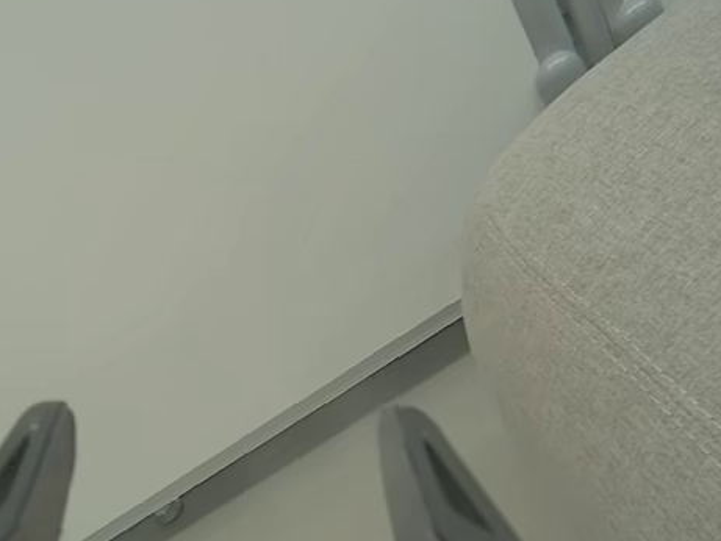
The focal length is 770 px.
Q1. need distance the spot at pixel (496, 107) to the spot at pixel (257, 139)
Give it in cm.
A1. My estimate is 20.5 cm.

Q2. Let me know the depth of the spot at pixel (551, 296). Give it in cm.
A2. About 34.6 cm from the camera.

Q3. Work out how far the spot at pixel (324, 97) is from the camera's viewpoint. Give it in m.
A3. Around 0.658 m.

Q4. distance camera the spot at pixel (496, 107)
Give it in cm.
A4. 70.6 cm, roughly.

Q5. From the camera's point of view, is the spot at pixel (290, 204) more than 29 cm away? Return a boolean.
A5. True

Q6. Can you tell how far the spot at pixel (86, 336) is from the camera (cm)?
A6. Somewhere near 68.1 cm.

